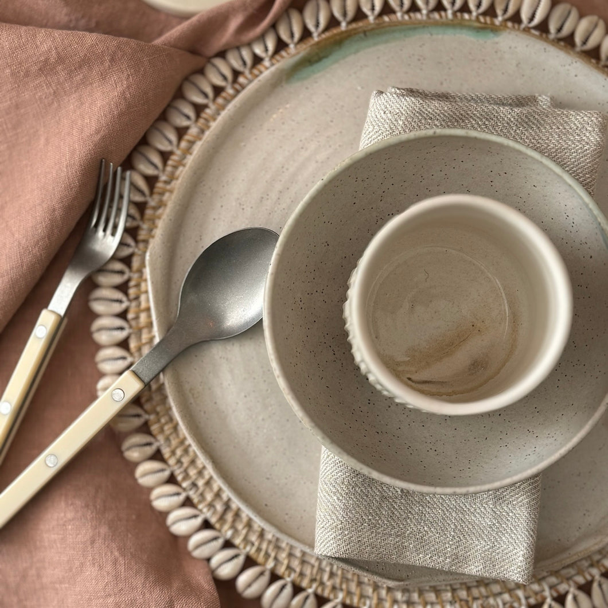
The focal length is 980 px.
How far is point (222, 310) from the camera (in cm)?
41.1
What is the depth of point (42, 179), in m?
0.423
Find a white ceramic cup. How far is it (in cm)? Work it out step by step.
Location: (459, 307)
Opposite edges: (351, 345), (565, 267)
Apparent span = √((565 - 351)² + (345 - 267)²) = 228 px
True span ≈ 8.3 cm
Distance from the camera = focal length · true span / apparent span = 980 · 8.3 / 228 = 35.7 cm
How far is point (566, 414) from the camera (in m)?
0.344
